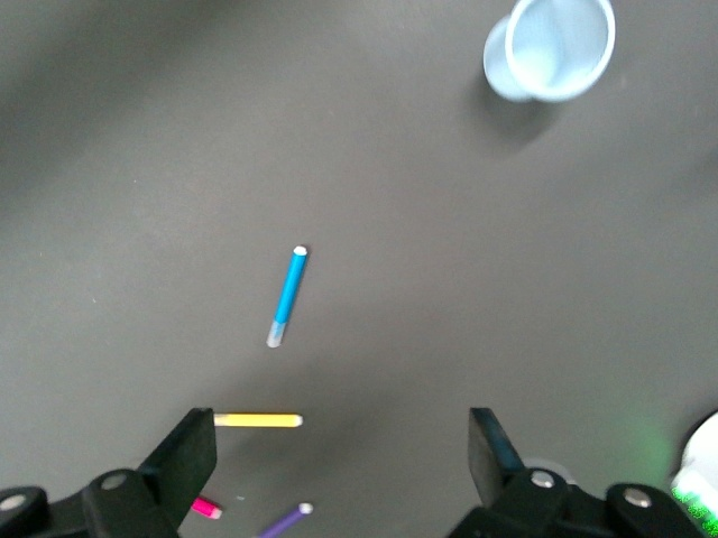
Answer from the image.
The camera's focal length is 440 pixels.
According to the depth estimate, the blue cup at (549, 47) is 43.8 centimeters from the camera.
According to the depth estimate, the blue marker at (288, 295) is 52.2 centimeters from the camera.
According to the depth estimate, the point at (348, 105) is 46.9 centimeters from the camera.
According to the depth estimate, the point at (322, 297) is 53.2 centimeters from the camera.
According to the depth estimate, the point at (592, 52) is 37.9 centimeters from the camera.
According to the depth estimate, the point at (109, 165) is 49.5 centimeters from the camera.
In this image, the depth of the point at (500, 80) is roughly 40.9 centimeters.
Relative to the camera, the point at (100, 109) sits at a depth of 47.7 centimeters.
